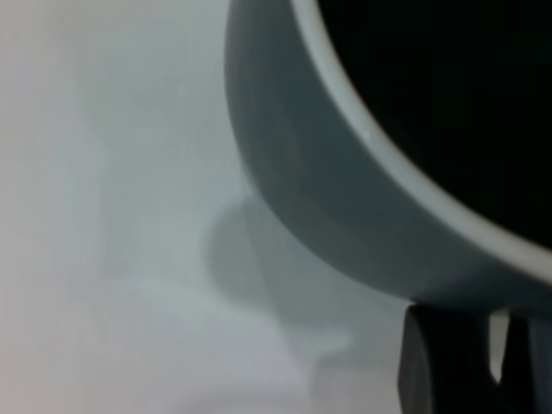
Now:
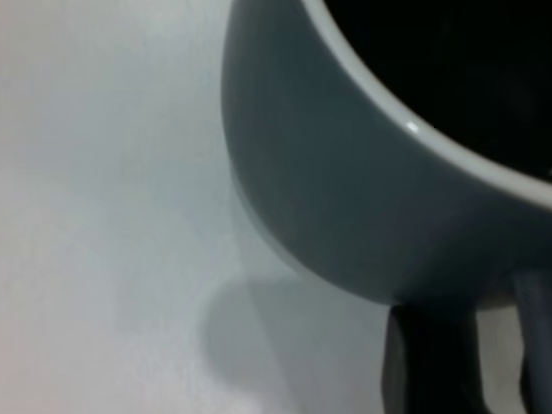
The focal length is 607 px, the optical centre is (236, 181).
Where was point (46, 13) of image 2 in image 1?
out of view
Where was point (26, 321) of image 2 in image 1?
out of view
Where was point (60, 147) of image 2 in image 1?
out of view
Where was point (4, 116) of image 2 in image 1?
out of view
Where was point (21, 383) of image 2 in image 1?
out of view
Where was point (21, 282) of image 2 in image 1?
out of view
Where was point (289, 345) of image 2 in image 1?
out of view
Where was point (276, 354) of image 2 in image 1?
out of view
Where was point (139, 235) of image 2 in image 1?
out of view
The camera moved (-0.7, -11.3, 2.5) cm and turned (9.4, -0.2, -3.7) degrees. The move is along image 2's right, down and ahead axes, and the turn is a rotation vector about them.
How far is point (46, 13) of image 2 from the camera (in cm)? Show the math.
In image 1: out of view, so can't triangulate
Depth by eye ≈ 17.5 cm
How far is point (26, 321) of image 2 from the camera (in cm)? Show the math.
In image 1: out of view, so can't triangulate
Depth by eye ≈ 15.6 cm
